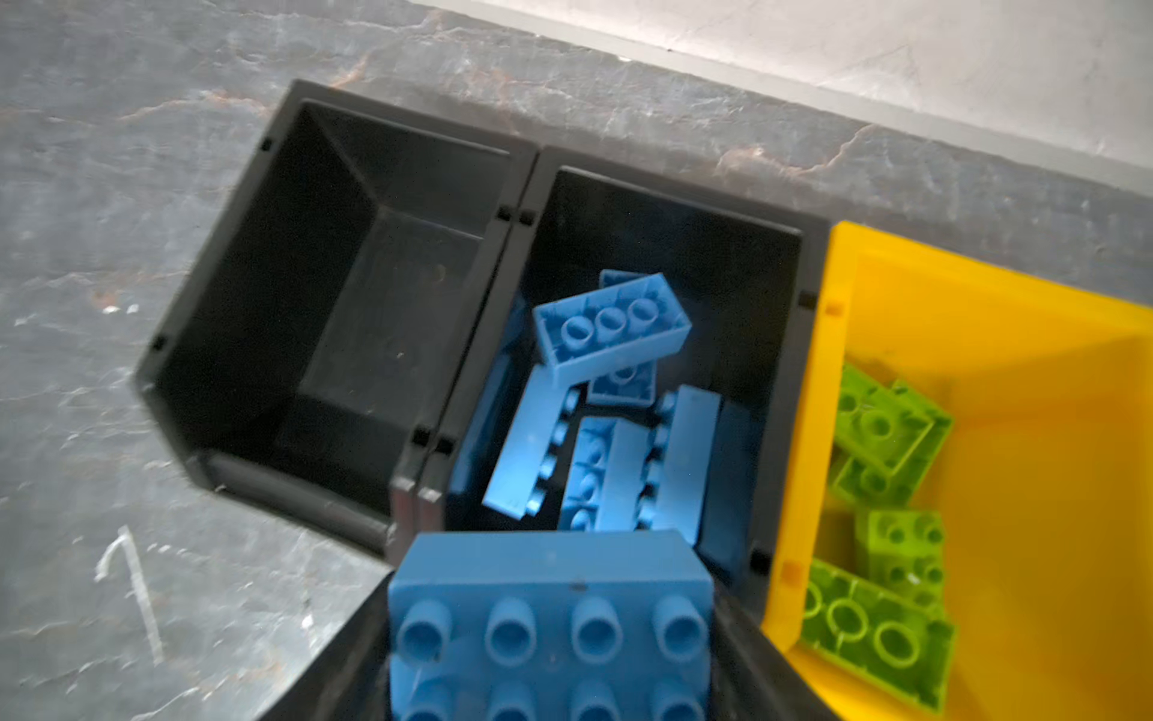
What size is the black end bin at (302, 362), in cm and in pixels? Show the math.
Actual span ≈ 17.9 cm
Edges: (257, 504), (389, 106)
Apparent span = sqrt((389 - 257)^2 + (504 - 106)^2) = 419 px
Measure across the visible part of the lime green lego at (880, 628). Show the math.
Actual span ≈ 3.3 cm
Edges: (858, 674), (897, 596)
Apparent span = sqrt((897 - 858)^2 + (674 - 596)^2) = 87 px
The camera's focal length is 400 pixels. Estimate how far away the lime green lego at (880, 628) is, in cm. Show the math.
Depth = focal length * actual span / apparent span = 400 * 3.3 / 87 = 15.2 cm
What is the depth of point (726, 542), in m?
0.15
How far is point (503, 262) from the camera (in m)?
0.16
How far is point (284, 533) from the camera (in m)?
0.22
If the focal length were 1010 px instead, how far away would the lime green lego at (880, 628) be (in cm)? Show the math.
Depth = focal length * actual span / apparent span = 1010 * 3.3 / 87 = 38.3 cm
